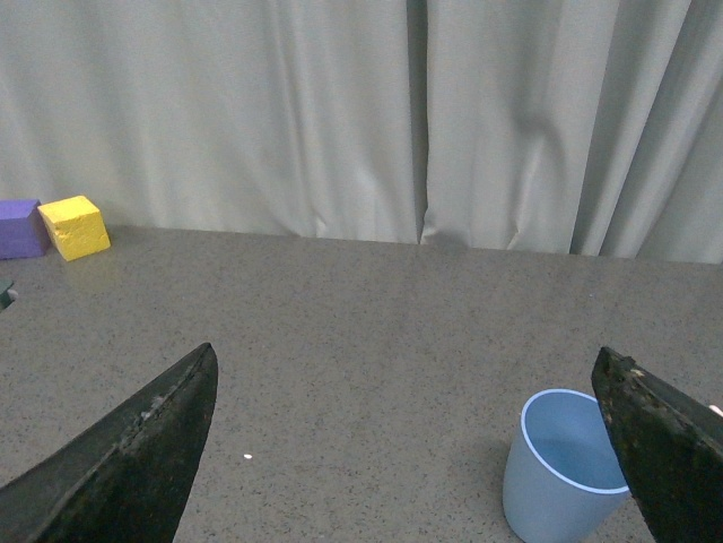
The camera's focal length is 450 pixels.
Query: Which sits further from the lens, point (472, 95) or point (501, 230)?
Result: Point (501, 230)
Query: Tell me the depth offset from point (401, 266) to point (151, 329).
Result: Approx. -15.1 centimetres
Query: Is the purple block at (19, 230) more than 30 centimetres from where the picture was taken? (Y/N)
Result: Y
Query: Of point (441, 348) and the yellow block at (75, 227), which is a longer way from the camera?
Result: The yellow block at (75, 227)
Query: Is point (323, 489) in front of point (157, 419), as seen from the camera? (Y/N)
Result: N
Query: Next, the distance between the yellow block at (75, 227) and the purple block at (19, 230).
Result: Approx. 6.8 centimetres
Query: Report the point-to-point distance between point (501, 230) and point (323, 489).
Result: Approx. 47.7 centimetres
